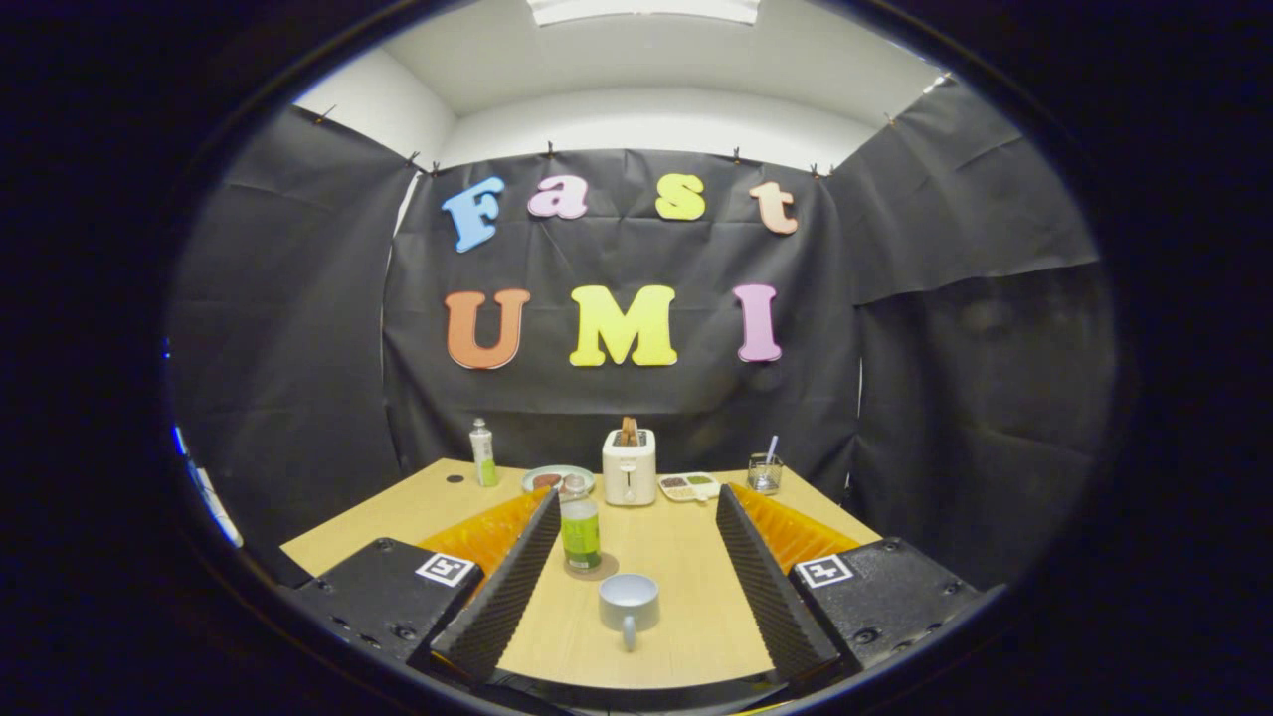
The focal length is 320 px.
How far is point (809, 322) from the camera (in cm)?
106.5
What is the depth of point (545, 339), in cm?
101.4
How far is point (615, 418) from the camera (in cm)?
100.3
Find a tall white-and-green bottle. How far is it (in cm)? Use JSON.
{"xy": [483, 452], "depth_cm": 73.1}
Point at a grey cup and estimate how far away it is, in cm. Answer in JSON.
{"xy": [629, 600], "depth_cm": 26.8}
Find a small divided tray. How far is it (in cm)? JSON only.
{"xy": [688, 486], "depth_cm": 76.6}
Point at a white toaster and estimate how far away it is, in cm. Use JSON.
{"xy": [629, 465], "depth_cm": 68.0}
